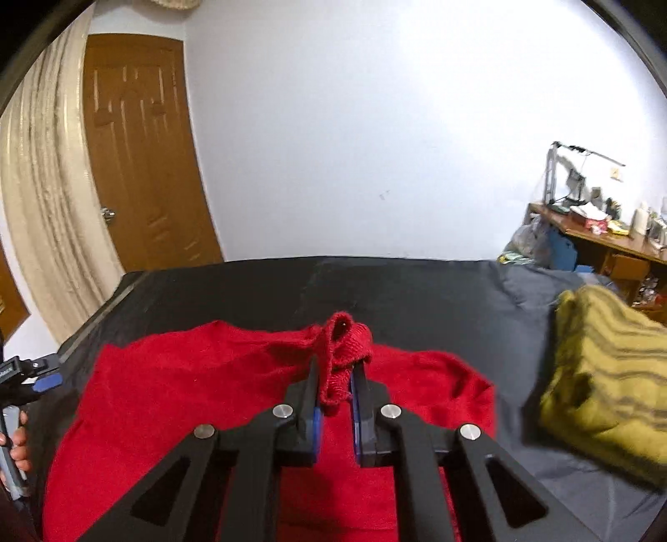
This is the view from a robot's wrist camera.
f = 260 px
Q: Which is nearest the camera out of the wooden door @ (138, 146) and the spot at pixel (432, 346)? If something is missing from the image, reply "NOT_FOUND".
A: The spot at pixel (432, 346).
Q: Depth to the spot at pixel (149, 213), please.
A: 120.7 cm.
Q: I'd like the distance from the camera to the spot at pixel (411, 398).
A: 18.9 cm.
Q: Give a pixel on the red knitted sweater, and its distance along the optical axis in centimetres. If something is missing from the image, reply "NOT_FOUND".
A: (200, 388), 22.1 cm
